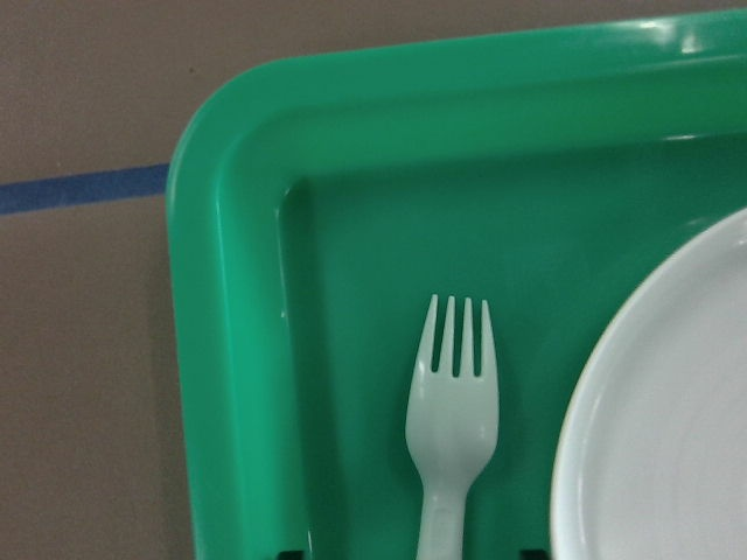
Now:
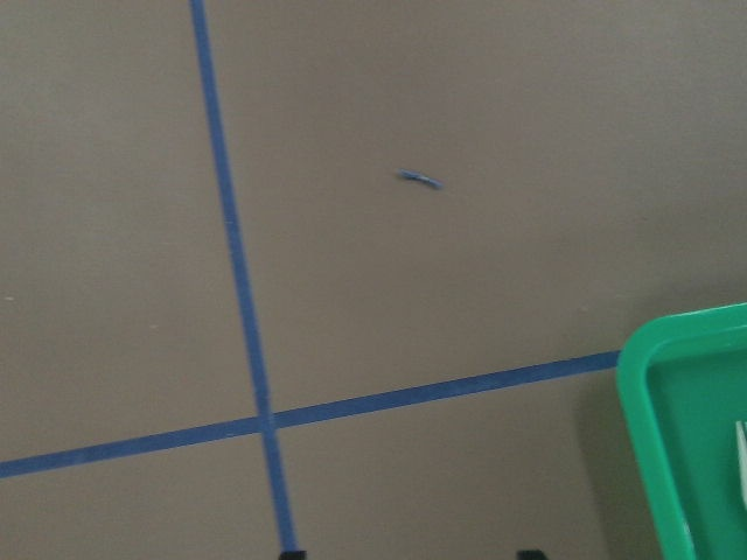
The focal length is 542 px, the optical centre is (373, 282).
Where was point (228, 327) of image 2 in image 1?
out of view
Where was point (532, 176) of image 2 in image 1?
out of view
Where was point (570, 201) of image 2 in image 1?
out of view
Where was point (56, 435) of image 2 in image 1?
out of view
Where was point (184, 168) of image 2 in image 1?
out of view
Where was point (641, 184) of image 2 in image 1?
out of view
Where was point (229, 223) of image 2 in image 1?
out of view
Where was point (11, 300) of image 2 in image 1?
out of view
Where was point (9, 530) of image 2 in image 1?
out of view
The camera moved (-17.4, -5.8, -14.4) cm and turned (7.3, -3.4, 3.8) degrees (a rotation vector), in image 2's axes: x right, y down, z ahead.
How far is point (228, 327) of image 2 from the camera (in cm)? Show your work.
Match in image 1: out of view, so can't triangulate
Depth by eye ~ 35.0 cm
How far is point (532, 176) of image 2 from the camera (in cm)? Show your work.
Match in image 1: out of view, so can't triangulate
Depth by eye ~ 34.7 cm
